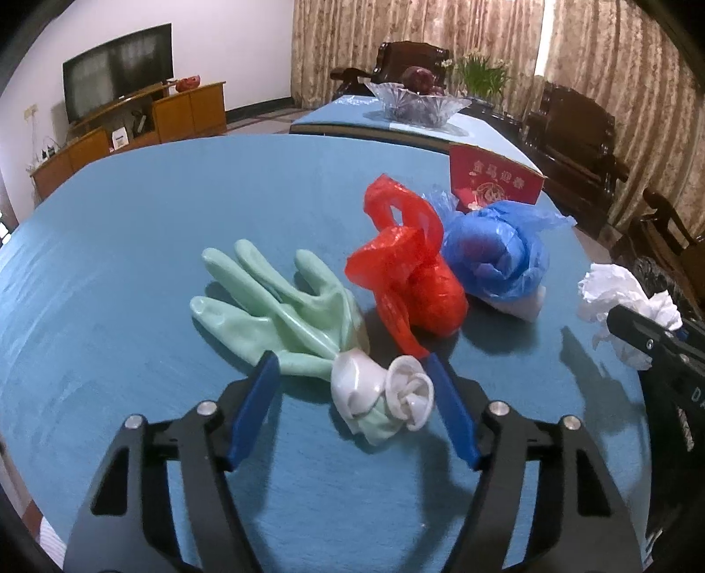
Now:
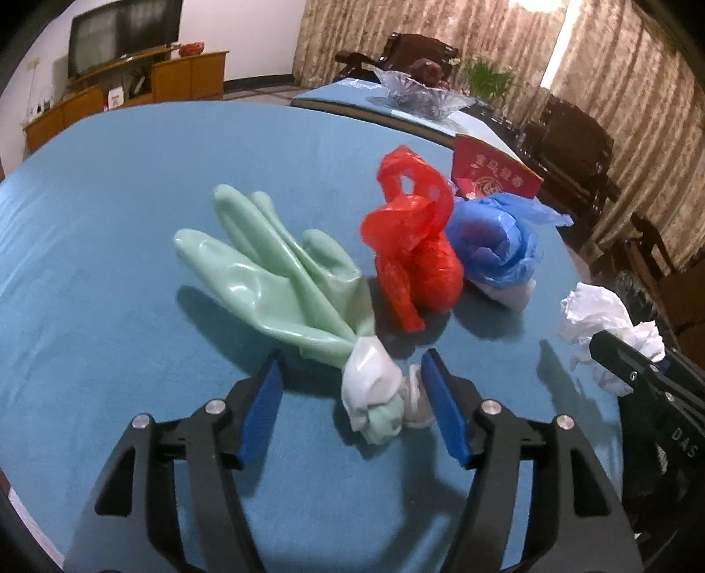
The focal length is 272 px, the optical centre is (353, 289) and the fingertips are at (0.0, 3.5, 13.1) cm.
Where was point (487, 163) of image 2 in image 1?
[485, 169]
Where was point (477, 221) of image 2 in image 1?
[476, 237]
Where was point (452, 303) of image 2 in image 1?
[457, 326]
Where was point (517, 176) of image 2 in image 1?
[518, 177]
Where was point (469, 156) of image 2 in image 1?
[466, 165]
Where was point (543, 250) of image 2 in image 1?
[549, 256]
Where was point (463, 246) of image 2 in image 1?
[464, 264]
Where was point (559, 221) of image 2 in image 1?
[560, 224]
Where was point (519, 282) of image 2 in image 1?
[526, 294]
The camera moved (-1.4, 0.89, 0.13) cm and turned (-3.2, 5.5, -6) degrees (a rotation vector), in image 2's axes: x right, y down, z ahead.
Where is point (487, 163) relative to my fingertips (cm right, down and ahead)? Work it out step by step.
In image 1: (485, 169)
Lens distortion: large, but it mostly cancels out here
Corrected for the turn = (485, 169) rotated by (3.2, -5.5, 6) degrees = (469, 169)
Disparity in x = 469 - 487 = -18 px
Pixels from centre = 469 - 353 = 116 px
Depth = (focal length × move right - pixels from centre × move ahead) / disparity = (272 × (-1.4) - 116 × 0.13) / (-18) = (-380.8 - 15.08) / (-18) = -395.88 / (-18) = 22.0 cm
Right of the camera ≈ 13.0 cm
Down from the camera ≈ -12.2 cm
Offset = (right, down, depth) - fingertips = (13.0, -12.2, 22.0) - (0.0, 3.5, 13.1) = (13.0, -15.7, 8.9) cm
Between the fingers? no
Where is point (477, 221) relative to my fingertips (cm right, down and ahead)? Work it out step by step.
In image 1: (476, 237)
Lens distortion: too large to triangulate
Depth ≈ 14.3 cm
Right of the camera ≈ 7.3 cm
Down from the camera ≈ -3.9 cm
Offset = (right, down, depth) - fingertips = (7.3, -3.9, 14.3) - (0.0, 3.5, 13.1) = (7.3, -7.4, 1.2) cm
Between the fingers? no
